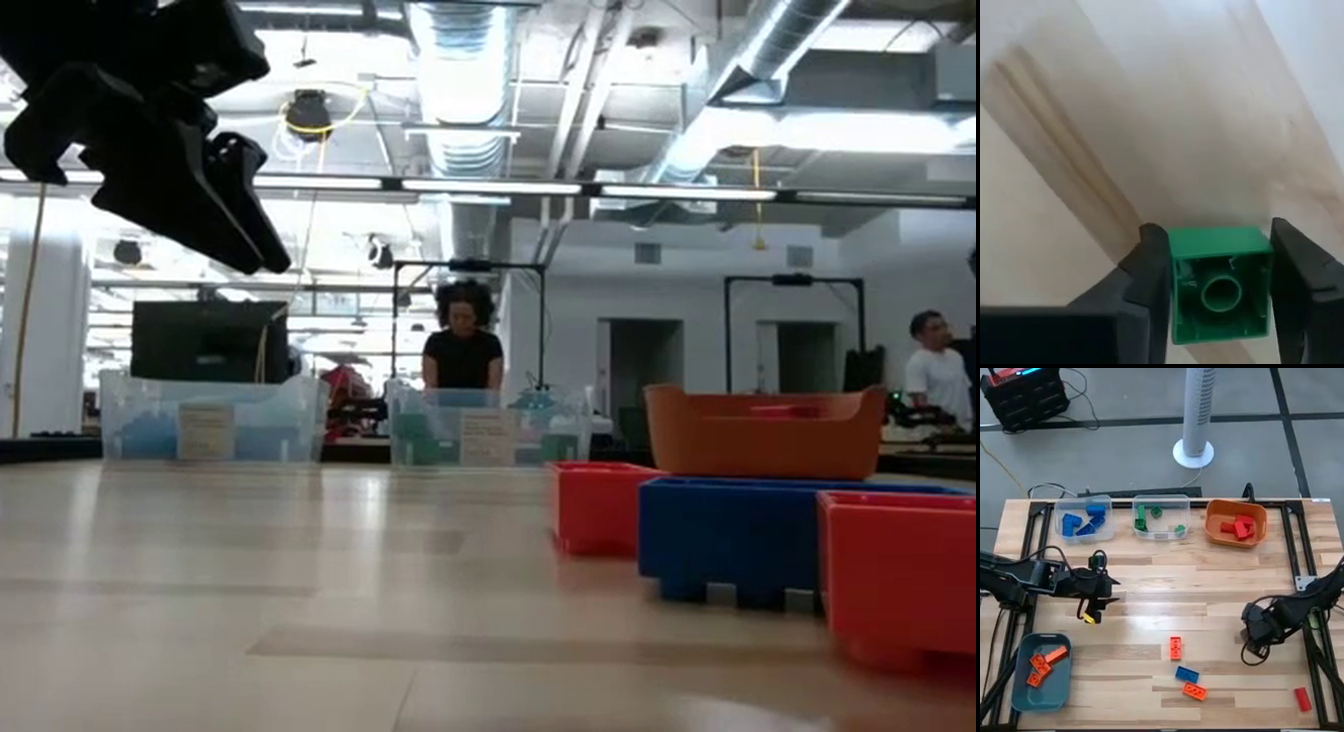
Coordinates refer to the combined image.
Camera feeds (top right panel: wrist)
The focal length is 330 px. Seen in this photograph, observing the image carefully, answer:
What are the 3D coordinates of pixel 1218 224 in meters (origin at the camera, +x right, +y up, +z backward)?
(0.020, -0.015, -0.117)

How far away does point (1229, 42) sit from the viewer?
97 mm

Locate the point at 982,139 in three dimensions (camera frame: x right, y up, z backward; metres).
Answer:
(-0.059, 0.014, -0.109)

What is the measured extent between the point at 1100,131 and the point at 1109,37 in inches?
1.11

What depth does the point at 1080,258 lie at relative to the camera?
0.403 feet

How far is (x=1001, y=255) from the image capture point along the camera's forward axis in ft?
0.403

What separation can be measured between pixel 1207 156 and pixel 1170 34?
0.128 feet

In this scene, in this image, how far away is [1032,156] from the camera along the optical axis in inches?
4.34

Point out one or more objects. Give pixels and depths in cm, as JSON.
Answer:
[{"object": "small green block", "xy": [1218, 288], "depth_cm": 9.5}]

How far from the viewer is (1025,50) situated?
9.9 cm

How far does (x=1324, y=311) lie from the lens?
0.181 feet

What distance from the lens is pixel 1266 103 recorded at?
0.103m

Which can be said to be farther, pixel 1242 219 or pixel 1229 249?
pixel 1242 219

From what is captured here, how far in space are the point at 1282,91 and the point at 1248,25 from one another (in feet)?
0.073

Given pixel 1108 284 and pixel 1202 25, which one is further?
pixel 1202 25

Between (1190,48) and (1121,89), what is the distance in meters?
0.024

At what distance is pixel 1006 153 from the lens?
0.361 feet

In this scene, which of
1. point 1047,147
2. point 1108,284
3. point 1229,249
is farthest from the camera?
point 1047,147
